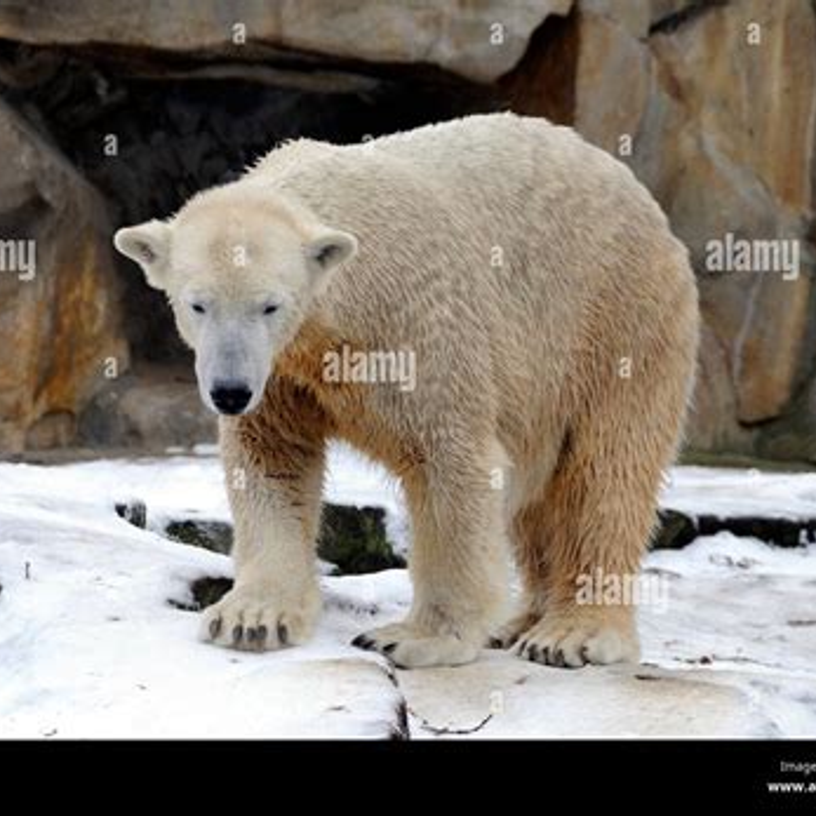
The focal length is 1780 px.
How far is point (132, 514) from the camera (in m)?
6.39
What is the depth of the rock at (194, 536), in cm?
652.3
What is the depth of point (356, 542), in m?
6.79
